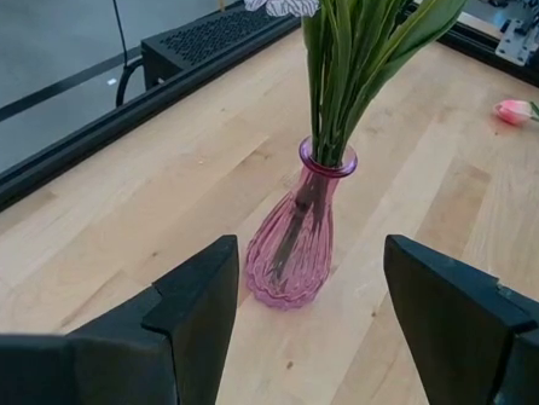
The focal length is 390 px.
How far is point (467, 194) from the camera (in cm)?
45.3
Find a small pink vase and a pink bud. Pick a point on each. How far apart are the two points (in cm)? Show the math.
Small pink vase: pixel (290, 246), depth ≈ 28.3 cm
Pink bud: pixel (513, 110), depth ≈ 56.5 cm
Offset across the image ≈ 36.9 cm
Depth offset = 56.5 - 28.3 = 28.2 cm
Straight-line distance = √(offset across the image² + depth offset²) = √(36.9² + 28.2²) = 46.4 cm
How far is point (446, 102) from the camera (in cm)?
57.6
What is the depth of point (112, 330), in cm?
5.9
